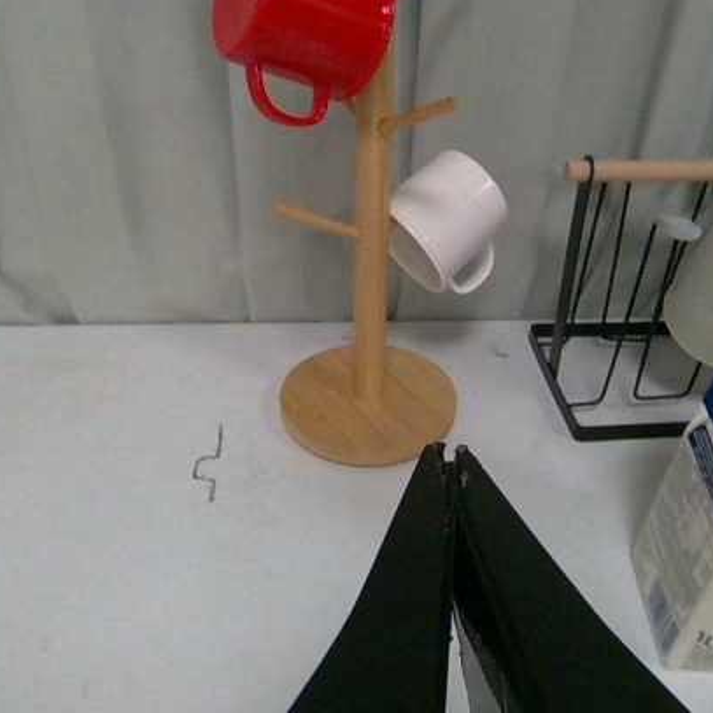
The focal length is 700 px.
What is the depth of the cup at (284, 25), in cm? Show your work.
True span ≈ 8.6 cm
Edges: (215, 4), (382, 56)
Span in pixels = √((382 − 215)² + (56 − 4)²) = 175 px
Distance from the camera = focal length × true span / span in pixels = 700 × 8.6 / 175 = 34.4 cm
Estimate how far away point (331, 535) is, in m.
0.410
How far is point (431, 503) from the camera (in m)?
0.084
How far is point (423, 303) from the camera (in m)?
0.598
